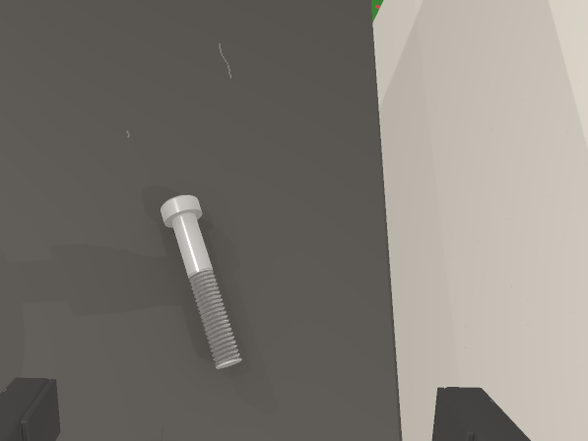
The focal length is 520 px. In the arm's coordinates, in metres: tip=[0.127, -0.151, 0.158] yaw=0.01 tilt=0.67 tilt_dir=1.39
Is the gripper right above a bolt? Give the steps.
Bolt: at (201, 277)
Spot straight below the gripper: (216, 425)
Offset right in the image ≈ -0.009 m
Offset up in the image ≈ 0.049 m
Image right, in the arm's axes = (cos(yaw), sin(yaw)) = (cos(0.01), sin(0.01)) = (1.000, 0.010)
Image up, in the arm's axes = (-sin(yaw), cos(yaw)) = (-0.010, 1.000)
Move = offset right * image right + offset up * image up = -0.009 * (1.000, 0.010) + 0.049 * (-0.010, 1.000) = (-0.009, 0.049) m
New position = tip + move = (0.127, -0.151) + (-0.009, 0.049) = (0.118, -0.102) m
Distance to move = sqrt((-0.009)^2 + 0.049^2) = 0.050 m
Lined up (within 0.02 m)? 0.050 >= 0.02, so no
